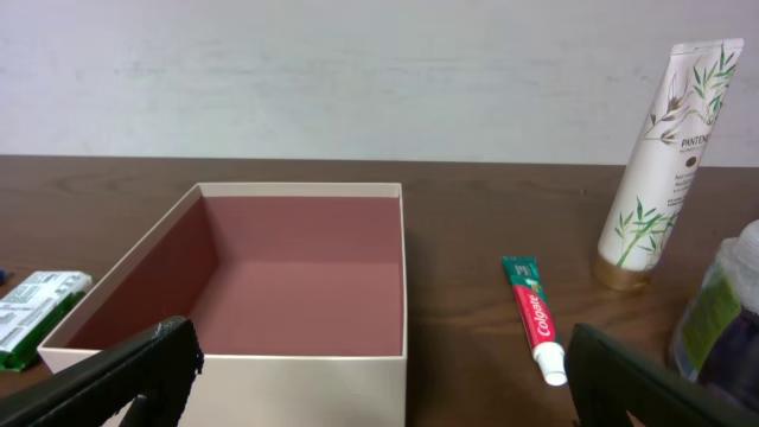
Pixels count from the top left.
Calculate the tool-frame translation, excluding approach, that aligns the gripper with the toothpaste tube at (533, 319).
right by 4.8 inches, then down by 5.2 inches
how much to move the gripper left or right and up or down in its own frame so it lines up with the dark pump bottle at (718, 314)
right by 8.2 inches, then down by 3.3 inches
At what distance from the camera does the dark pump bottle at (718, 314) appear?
9.2 inches
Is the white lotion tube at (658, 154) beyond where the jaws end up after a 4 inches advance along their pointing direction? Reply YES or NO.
YES
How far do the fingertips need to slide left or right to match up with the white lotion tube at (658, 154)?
right by 8.4 inches
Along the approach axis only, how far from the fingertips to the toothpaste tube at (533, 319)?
6.6 inches
